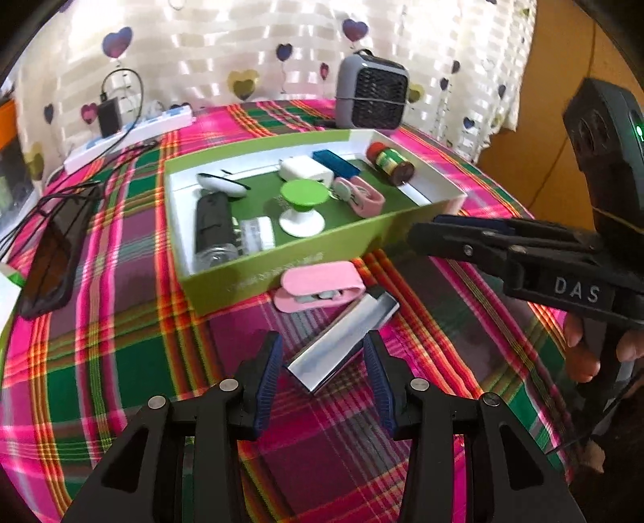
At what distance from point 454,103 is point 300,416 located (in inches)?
39.93

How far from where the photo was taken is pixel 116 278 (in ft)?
0.436

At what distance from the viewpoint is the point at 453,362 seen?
0.131m

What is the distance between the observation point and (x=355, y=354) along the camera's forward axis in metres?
0.121

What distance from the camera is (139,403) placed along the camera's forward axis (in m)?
0.091

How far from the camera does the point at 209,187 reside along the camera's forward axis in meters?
0.166

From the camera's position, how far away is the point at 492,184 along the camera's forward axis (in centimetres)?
32.3

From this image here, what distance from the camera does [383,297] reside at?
0.459 ft

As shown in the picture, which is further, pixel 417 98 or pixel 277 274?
pixel 417 98

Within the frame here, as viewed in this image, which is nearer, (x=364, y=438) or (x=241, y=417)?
(x=241, y=417)

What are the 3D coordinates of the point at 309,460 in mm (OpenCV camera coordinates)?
(-5, 87, 91)

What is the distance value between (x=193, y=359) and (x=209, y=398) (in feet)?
0.187

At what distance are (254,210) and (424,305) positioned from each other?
14.6 centimetres

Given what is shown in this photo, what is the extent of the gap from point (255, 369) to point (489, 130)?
107.0 centimetres

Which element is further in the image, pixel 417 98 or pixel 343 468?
pixel 417 98

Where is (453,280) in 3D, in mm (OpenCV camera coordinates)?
(103, 6, 174)

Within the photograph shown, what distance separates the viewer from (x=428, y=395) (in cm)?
6.8

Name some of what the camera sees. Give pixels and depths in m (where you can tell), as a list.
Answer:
- black phone (56, 258)
- white charger (306, 169): 0.200 m
- green box (278, 266): 0.131 m
- pink case (318, 286): 0.127 m
- green-lidded jar (300, 197): 0.157 m
- silver bar (346, 342): 0.122 m
